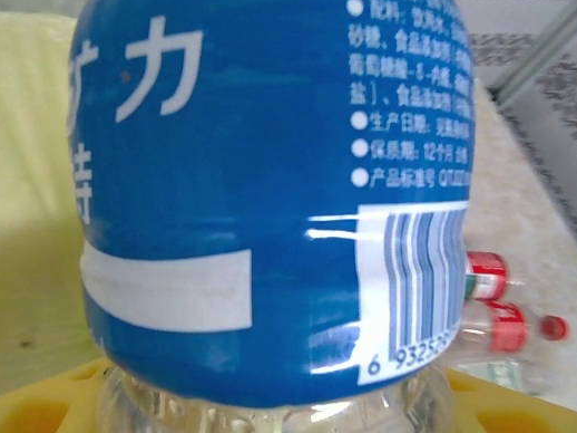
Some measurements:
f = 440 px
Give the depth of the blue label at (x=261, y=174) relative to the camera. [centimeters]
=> I'd say 5.7 cm.
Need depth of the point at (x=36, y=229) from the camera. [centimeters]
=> 33.5 cm, roughly.
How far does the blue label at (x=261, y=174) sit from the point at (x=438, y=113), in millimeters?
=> That's roughly 29 mm.
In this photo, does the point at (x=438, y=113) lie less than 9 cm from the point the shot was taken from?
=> yep
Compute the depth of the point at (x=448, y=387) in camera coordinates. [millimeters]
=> 78 mm or so.
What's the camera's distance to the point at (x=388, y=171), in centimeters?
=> The point at (x=388, y=171) sits about 6.0 cm away.
